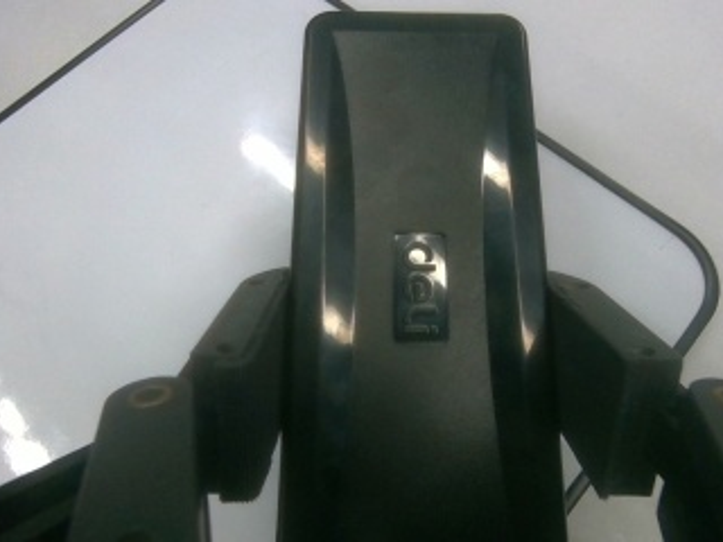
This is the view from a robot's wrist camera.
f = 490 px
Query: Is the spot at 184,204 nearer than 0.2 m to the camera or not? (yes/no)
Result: Yes
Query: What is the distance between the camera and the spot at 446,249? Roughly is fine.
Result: 0.08 m
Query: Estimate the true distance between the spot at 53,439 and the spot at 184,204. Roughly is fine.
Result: 0.07 m
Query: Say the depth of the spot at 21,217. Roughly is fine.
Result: 0.15 m
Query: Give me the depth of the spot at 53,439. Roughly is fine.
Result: 0.13 m
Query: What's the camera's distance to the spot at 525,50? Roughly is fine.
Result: 0.09 m
